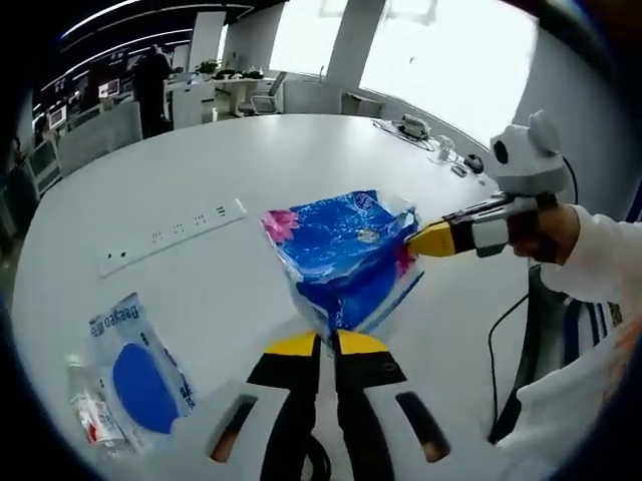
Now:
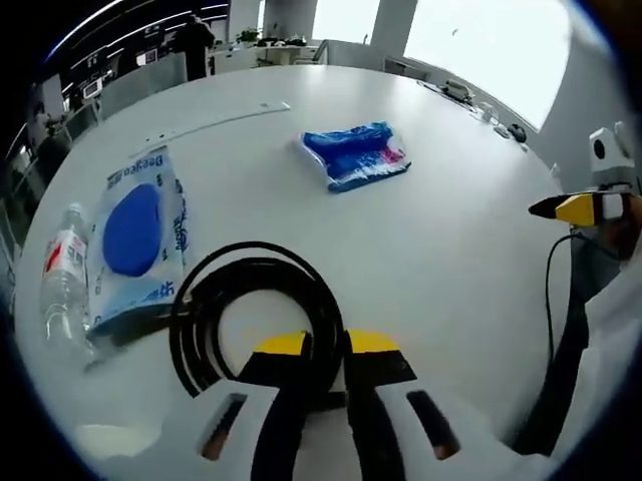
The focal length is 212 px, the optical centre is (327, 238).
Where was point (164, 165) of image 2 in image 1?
[141, 318]
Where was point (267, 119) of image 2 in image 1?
[225, 237]
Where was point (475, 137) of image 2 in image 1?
[434, 198]
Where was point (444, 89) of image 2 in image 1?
[401, 128]
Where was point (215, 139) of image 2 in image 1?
[179, 273]
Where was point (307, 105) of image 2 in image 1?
[264, 204]
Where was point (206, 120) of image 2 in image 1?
[163, 232]
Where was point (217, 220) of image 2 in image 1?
[216, 387]
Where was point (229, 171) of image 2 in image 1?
[206, 328]
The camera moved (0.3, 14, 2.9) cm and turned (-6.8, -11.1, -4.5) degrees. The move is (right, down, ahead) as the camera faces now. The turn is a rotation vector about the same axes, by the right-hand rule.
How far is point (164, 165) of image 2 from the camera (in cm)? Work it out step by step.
Same point in image 1: (141, 318)
Lens distortion: too large to triangulate
Depth by eye ≈ 18.2 cm
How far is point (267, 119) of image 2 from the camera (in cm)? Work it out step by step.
Same point in image 1: (225, 237)
Lens distortion: too large to triangulate
Depth by eye ≈ 28.8 cm
